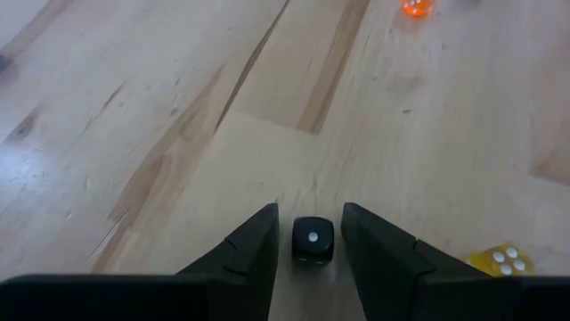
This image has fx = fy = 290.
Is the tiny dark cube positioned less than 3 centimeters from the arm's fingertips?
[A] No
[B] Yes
[B]
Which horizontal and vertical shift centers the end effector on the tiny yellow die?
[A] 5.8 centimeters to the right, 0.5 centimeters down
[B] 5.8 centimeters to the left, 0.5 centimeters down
[A]
